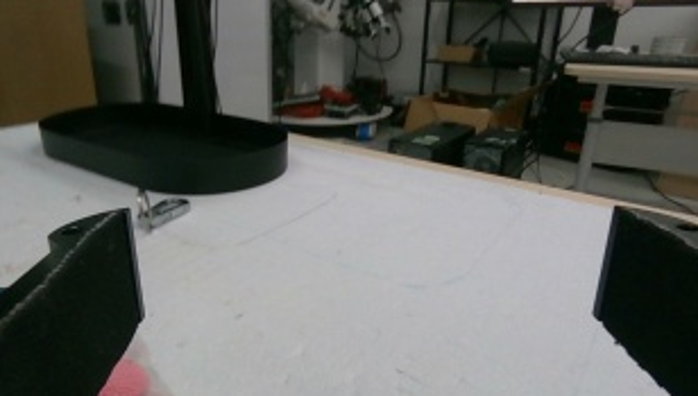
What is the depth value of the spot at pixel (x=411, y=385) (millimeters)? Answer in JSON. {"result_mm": 205}
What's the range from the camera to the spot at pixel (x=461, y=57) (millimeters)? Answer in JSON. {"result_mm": 3001}
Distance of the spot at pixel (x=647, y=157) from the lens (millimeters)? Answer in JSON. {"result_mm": 1690}
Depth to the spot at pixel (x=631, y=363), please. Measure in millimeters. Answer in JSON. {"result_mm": 224}
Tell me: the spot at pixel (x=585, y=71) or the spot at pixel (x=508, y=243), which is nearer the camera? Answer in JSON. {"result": "spot at pixel (x=508, y=243)"}
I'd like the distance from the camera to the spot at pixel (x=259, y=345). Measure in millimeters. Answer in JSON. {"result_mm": 224}
